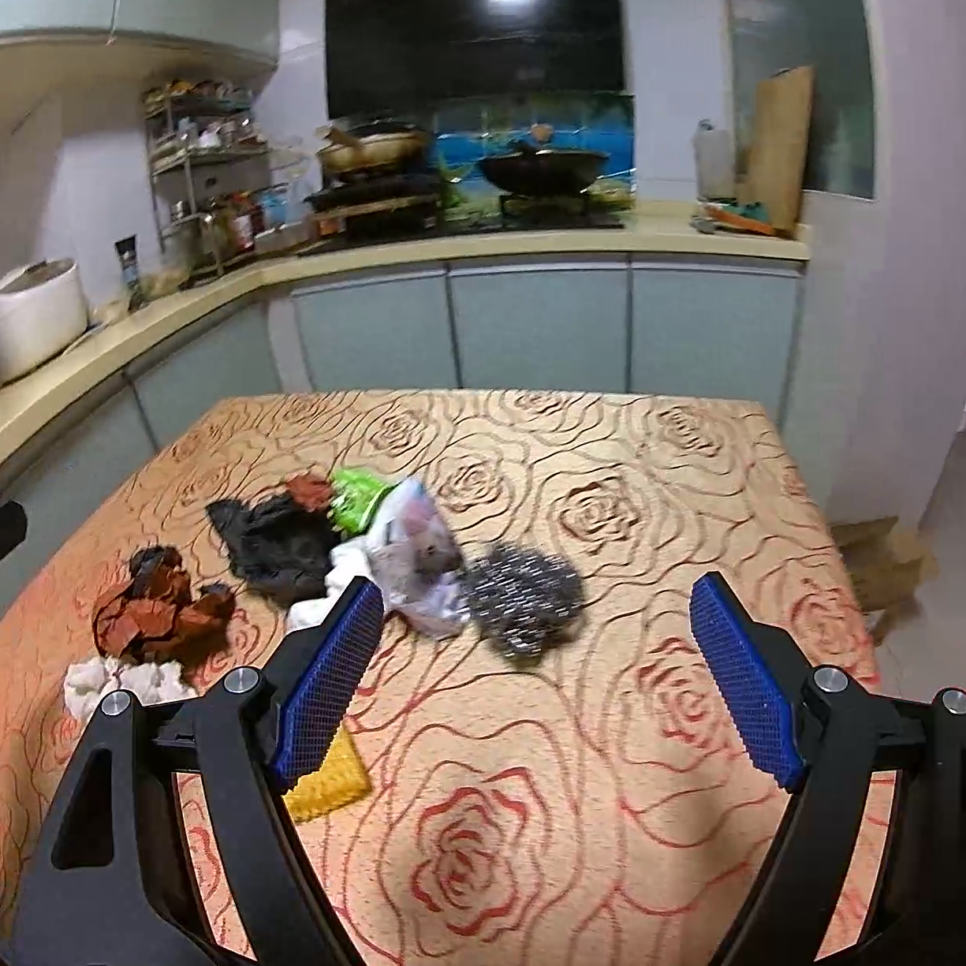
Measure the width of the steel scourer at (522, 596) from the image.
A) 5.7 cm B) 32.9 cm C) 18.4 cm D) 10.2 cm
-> A
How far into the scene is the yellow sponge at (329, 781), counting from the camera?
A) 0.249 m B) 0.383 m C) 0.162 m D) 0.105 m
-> C
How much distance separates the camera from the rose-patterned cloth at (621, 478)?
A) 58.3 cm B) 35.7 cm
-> B
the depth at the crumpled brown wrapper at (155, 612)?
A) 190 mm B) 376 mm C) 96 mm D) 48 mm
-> A
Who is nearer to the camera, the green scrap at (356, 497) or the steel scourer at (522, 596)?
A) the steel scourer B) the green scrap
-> A
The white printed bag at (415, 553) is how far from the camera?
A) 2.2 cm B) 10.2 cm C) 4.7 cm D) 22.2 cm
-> D
